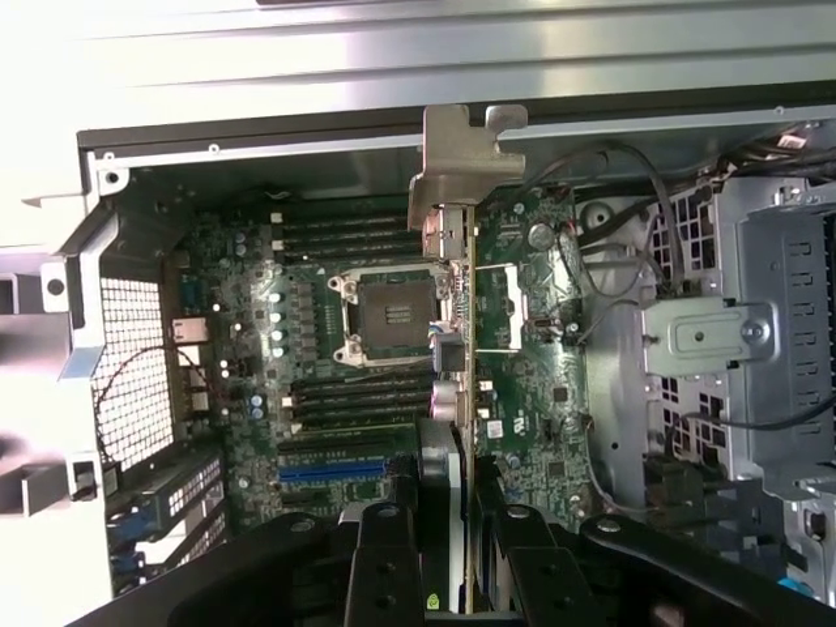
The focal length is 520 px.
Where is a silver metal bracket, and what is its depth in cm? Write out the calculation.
Location: (695, 336)
Edge pixels: (644, 340), (772, 330)
Size in the image = sqrt((772 - 644)**2 + (340 - 330)**2) = 128 px
Physical size ~ 8.3 cm
Depth = focal length * physical size / size in the image = 520 * 8.3 / 128 = 33.7 cm
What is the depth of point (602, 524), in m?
0.102
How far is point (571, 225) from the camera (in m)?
0.389
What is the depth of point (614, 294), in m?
0.393
